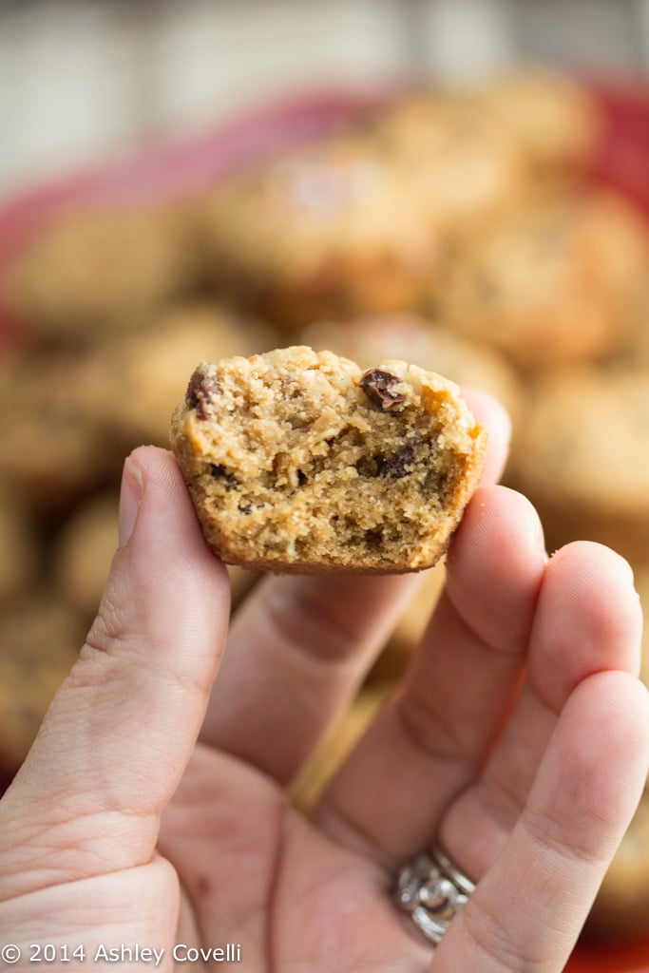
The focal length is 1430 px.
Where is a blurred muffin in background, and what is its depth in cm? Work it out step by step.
Location: (322, 235)
Edges: (205, 237), (441, 237)
Size in the image = 441 − 205 = 236 px
Physical size ≈ 5.0 cm
Distance = focal length × physical size / size in the image = 1430 × 5.0 / 236 = 30.3 cm
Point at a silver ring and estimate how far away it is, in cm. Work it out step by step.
Location: (432, 892)
Edges: (432, 942), (436, 845)
Size in the image = √((436 − 432)² + (942 − 845)²) = 97 px
Physical size ≈ 1.4 cm
Distance = focal length × physical size / size in the image = 1430 × 1.4 / 97 = 20.6 cm
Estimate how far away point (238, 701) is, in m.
0.224
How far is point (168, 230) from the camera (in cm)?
34.9
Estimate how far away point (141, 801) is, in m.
0.167
